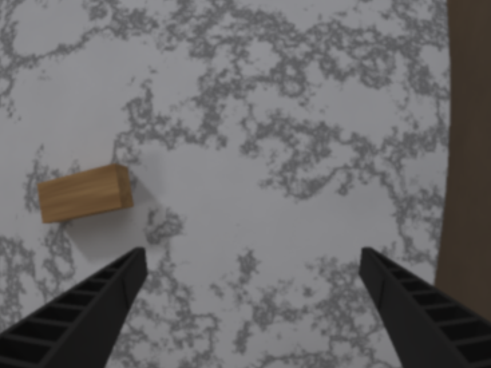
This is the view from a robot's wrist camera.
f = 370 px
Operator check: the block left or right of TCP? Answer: left
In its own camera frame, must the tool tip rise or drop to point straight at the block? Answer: up
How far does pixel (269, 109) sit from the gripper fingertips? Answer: 11.0cm
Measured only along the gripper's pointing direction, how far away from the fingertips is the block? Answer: 6.3cm
